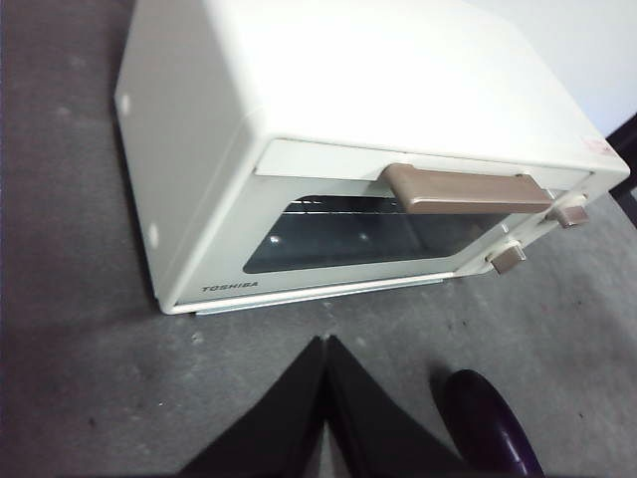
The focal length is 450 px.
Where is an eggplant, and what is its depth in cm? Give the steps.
Location: (490, 423)
Opposite edges: (457, 446), (515, 415)
Span in pixels = √((515 − 457)² + (446 − 415)²) = 66 px
True span ≈ 5.5 cm
Depth = focal length × true span / span in pixels = 450 × 5.5 / 66 = 37.5 cm
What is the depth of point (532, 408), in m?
0.471
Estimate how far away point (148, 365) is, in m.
0.310
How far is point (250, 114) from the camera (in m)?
0.189
